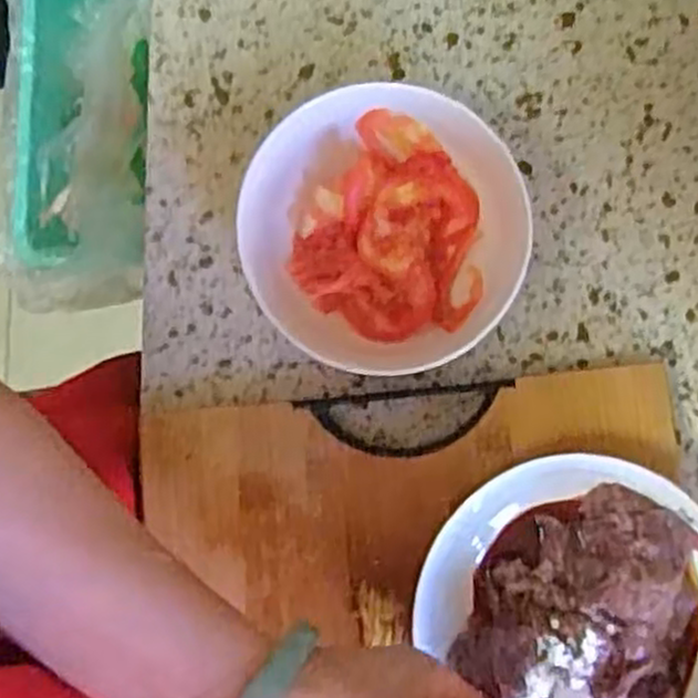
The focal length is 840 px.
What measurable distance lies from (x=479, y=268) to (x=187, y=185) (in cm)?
18.5

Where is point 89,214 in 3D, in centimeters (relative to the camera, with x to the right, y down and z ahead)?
(-17.1, -9.3, 57.3)

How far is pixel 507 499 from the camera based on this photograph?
17.46 inches

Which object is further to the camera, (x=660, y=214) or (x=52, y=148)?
(x=52, y=148)

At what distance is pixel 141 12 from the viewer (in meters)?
0.540

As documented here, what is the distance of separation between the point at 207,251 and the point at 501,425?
0.201 m

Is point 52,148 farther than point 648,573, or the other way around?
point 52,148

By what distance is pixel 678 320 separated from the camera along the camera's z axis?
48.2 centimetres

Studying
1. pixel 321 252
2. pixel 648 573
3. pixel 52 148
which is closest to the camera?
pixel 648 573

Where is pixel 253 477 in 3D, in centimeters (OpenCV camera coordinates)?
(-4.8, 6.5, 47.1)

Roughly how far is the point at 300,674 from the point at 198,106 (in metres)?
0.328

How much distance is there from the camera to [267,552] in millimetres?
467

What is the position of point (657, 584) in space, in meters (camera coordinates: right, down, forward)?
(0.152, 0.113, 0.419)

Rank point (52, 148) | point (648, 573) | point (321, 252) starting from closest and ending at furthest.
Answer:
point (648, 573), point (321, 252), point (52, 148)

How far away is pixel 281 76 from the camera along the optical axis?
511 mm

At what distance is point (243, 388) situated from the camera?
0.505m

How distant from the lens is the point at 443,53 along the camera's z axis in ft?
1.635

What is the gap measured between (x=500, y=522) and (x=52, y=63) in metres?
0.453

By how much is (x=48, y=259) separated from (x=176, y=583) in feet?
0.980

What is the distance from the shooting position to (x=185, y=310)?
0.513 meters

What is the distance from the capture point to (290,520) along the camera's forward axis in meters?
0.468

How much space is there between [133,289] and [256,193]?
14.2cm

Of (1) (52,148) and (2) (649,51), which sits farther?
(1) (52,148)
